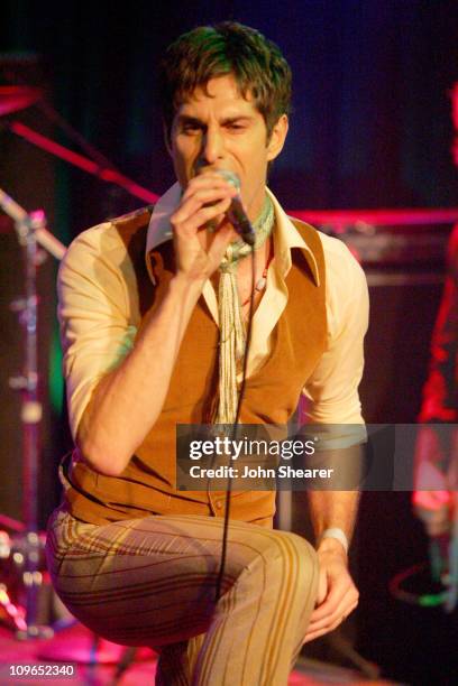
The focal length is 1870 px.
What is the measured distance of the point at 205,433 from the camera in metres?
4.09

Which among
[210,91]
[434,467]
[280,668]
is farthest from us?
[434,467]

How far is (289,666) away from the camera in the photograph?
10.0 feet

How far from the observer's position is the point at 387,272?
6.10 metres

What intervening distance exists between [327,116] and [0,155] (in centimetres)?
115

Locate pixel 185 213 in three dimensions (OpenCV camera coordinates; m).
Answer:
(-0.08, -0.24, 3.42)

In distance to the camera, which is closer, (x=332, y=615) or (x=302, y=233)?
(x=332, y=615)

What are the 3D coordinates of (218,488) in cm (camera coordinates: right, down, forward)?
(-2, 31, 404)

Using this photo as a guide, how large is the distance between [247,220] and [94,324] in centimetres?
41

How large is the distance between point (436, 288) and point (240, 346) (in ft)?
7.28

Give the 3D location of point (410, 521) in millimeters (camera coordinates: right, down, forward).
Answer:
(601, 594, 6191)

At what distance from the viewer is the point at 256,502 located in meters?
4.12

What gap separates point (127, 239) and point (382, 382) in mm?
2307

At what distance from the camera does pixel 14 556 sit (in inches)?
258

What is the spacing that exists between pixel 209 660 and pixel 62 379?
11.9 ft

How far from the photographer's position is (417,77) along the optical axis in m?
6.09

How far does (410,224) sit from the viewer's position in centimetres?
604

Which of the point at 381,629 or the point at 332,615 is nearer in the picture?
the point at 332,615

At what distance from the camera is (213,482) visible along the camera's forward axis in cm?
405

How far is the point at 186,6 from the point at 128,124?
0.44 metres

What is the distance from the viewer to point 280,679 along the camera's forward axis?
2.99 m

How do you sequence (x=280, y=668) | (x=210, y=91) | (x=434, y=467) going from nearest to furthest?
(x=280, y=668) → (x=210, y=91) → (x=434, y=467)

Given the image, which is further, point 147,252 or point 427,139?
point 427,139
